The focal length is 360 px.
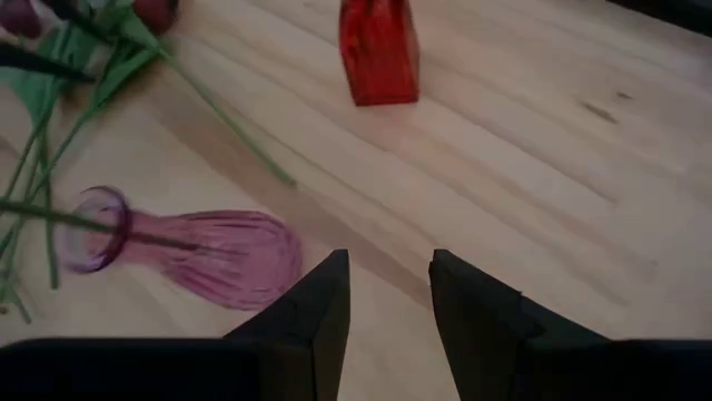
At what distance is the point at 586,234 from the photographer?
8.65 inches

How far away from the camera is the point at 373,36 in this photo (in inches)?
8.63

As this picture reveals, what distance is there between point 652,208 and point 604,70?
0.321 ft

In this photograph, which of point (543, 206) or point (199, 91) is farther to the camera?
point (199, 91)

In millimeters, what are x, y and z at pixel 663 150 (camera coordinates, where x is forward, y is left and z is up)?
(221, -189, 32)

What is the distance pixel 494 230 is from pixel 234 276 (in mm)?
186

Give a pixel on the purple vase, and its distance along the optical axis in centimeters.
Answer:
(190,251), 28.1 centimeters

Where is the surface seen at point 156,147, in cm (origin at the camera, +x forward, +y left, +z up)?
(31.8, 18.0, 4.8)

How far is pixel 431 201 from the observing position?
9.76 inches

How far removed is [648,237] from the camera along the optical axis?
21.1cm

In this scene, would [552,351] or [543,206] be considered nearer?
[552,351]

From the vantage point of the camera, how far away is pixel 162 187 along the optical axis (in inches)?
11.99

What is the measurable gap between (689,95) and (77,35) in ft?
1.655

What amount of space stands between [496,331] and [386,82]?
22.0 cm

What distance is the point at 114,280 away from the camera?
0.958 feet

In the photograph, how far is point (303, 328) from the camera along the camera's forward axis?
0.061 metres

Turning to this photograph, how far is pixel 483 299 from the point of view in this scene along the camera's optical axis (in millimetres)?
72

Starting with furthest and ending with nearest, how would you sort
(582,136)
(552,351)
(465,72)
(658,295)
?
1. (465,72)
2. (582,136)
3. (658,295)
4. (552,351)
